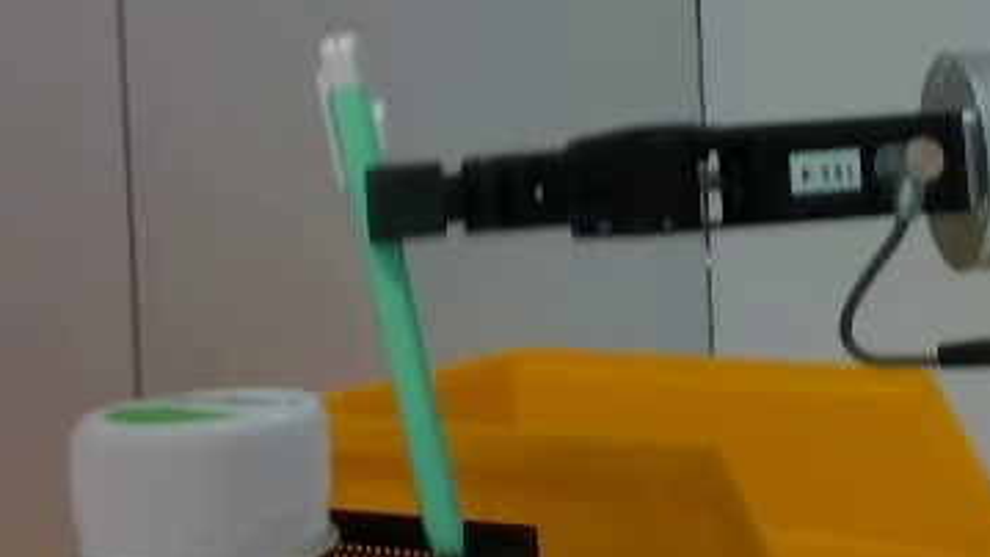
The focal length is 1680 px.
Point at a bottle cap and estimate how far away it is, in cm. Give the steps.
Position in the image: (188, 483)
Opposite edges: (73, 482), (326, 482)
Size in the image = 326 - 73 = 253 px
Physical size: about 3.0 cm
Depth = focal length * physical size / size in the image = 1680 * 3.0 / 253 = 19.9 cm
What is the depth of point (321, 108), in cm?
65.9
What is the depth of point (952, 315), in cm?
87.3
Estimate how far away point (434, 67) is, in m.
0.723
